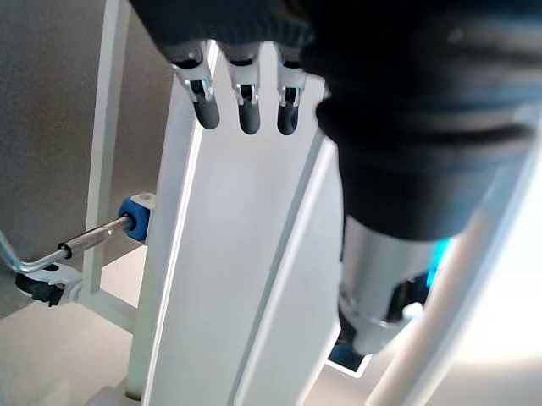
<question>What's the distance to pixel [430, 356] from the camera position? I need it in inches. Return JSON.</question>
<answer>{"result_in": 8.2}</answer>
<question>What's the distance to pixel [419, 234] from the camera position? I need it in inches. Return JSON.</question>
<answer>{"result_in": 2.5}</answer>
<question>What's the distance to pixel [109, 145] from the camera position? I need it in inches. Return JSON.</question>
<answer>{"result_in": 19.2}</answer>
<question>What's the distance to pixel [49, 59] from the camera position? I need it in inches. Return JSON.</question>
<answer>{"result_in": 17.8}</answer>
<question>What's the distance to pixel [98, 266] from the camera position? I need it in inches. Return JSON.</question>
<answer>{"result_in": 21.6}</answer>
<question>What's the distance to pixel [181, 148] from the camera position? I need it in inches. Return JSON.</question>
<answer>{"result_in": 12.2}</answer>
